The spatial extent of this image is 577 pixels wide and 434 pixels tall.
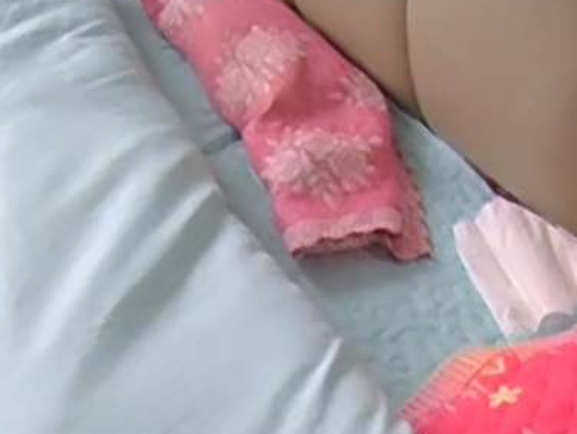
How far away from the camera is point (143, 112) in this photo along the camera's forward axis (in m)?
1.082

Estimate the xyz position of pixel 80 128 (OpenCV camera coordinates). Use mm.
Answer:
(-209, -90, 1036)

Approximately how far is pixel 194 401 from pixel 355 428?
0.107 metres

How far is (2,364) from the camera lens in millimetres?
719

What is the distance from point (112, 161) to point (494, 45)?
1.359ft

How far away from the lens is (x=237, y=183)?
1.180 m

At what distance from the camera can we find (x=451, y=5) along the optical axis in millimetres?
1089

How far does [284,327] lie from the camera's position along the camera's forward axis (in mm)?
751

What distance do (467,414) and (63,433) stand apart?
1.067 feet

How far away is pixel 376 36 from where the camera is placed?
4.160 feet

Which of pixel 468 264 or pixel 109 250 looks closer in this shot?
pixel 109 250

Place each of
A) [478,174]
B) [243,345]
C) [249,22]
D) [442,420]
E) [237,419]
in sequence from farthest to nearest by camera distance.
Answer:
[249,22], [478,174], [442,420], [243,345], [237,419]

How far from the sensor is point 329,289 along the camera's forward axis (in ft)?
3.354

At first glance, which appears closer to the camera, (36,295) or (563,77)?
(36,295)

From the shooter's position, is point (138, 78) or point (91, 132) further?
point (138, 78)

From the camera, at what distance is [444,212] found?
112.6cm

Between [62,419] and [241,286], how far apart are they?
0.635 feet

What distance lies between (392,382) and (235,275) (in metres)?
0.207

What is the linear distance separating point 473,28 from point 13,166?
19.34 inches

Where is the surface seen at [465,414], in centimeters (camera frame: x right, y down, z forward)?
(14.0, 15.6, 81.1)

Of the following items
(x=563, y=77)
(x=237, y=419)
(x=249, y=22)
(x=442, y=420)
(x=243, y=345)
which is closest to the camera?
(x=237, y=419)

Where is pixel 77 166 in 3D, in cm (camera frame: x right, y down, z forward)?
(-19.8, -4.8, 96.6)

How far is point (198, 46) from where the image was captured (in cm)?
134.0
